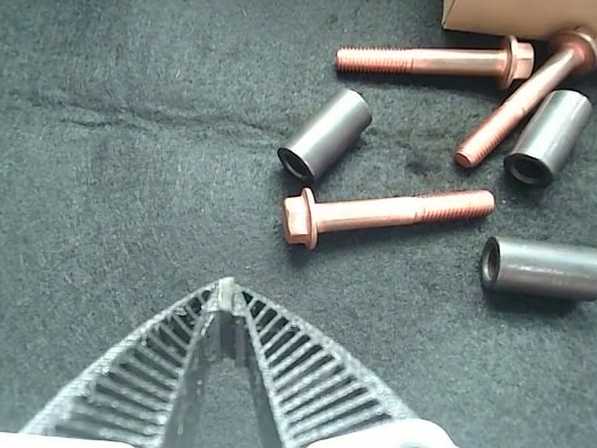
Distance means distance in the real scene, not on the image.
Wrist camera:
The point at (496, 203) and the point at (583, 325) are five centimetres apart.
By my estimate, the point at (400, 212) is seventeen centimetres from the camera.
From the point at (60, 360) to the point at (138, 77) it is eleven centimetres.
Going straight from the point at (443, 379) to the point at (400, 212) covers five centimetres.
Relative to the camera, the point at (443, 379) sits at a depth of sixteen centimetres.
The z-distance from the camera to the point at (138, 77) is twenty centimetres.
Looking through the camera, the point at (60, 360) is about sixteen centimetres away.
